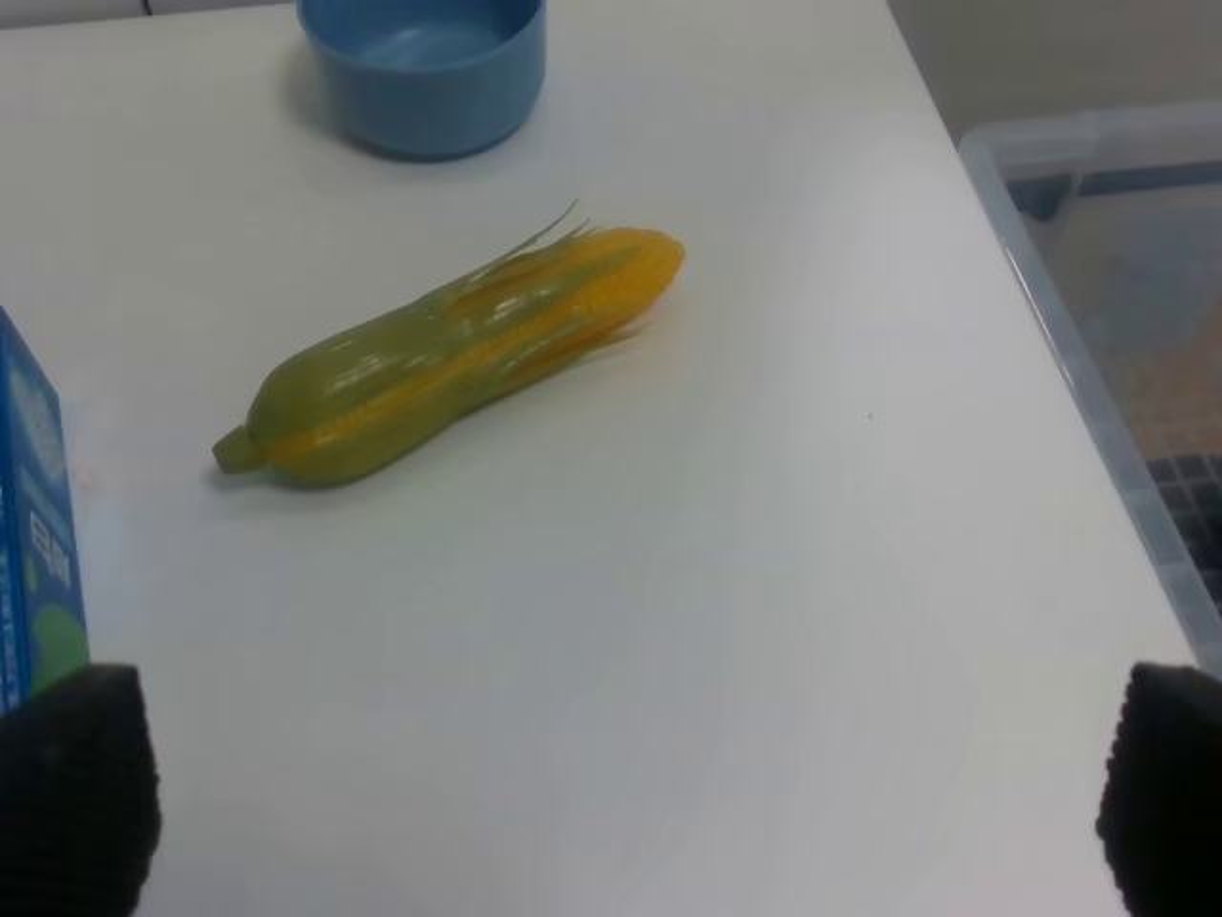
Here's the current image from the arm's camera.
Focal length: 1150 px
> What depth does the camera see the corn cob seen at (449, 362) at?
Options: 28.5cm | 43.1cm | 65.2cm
43.1cm
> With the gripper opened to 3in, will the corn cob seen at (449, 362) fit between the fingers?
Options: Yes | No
Yes
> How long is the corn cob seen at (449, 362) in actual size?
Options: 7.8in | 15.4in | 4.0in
7.8in
